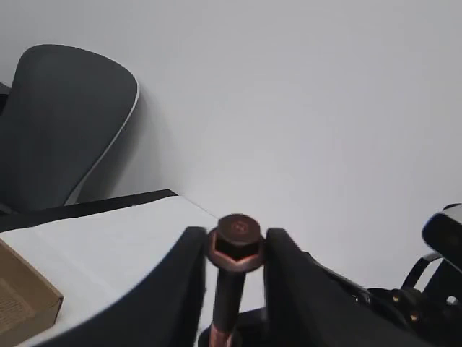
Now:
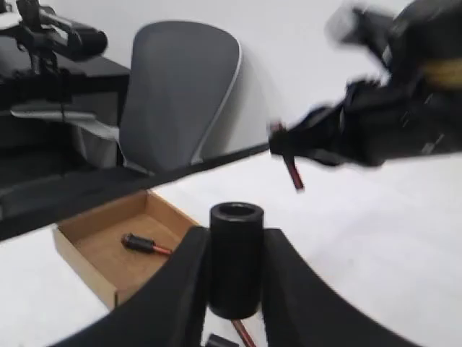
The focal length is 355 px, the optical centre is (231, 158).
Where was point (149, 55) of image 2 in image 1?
[33, 81]
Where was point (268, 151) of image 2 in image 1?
[153, 199]
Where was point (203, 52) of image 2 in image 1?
[97, 88]
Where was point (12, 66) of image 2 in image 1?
out of view
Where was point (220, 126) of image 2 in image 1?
[107, 168]
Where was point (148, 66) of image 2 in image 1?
[30, 92]
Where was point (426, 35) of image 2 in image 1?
moved
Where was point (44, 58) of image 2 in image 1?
out of view
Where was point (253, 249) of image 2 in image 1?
moved
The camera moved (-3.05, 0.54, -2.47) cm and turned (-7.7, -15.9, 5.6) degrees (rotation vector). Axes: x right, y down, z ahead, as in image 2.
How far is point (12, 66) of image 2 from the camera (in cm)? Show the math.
Match in image 1: out of view, so can't triangulate
Estimated depth ≈ 123.6 cm
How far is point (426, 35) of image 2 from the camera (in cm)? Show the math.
Match in image 1: it moved, so can't triangulate
Estimated depth ≈ 23.5 cm
